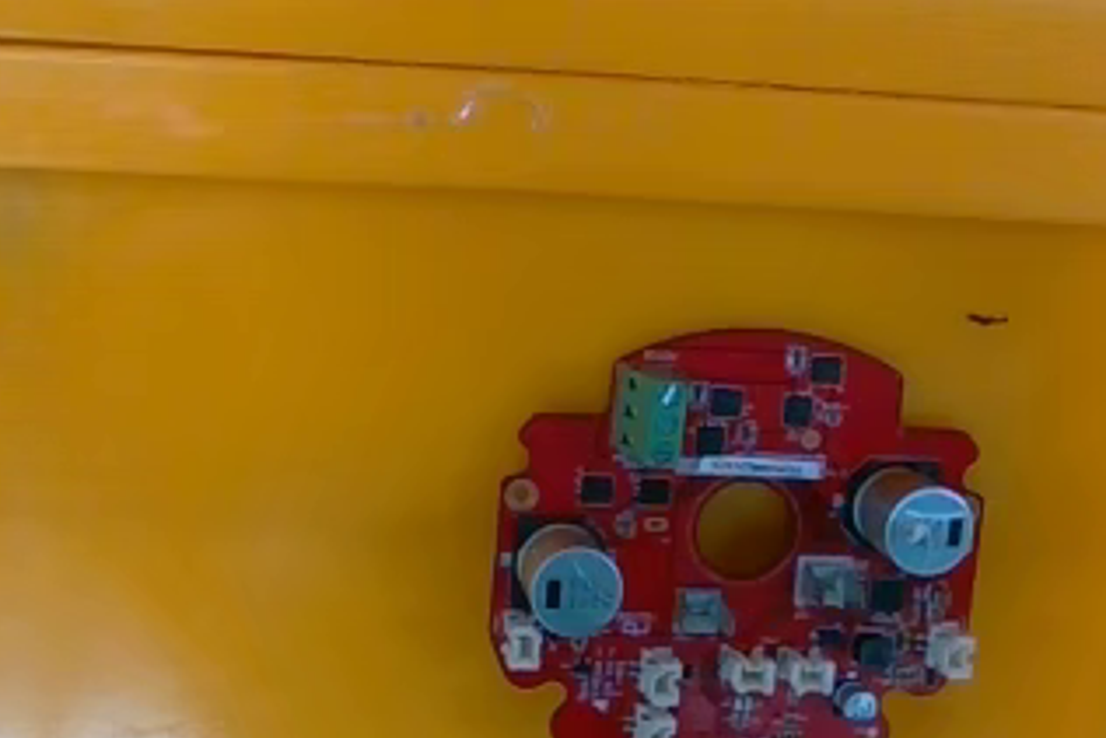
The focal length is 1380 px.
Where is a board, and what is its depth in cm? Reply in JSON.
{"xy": [733, 564], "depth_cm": 25.8}
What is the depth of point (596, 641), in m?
0.252
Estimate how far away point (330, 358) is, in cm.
24.6
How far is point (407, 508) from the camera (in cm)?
25.6
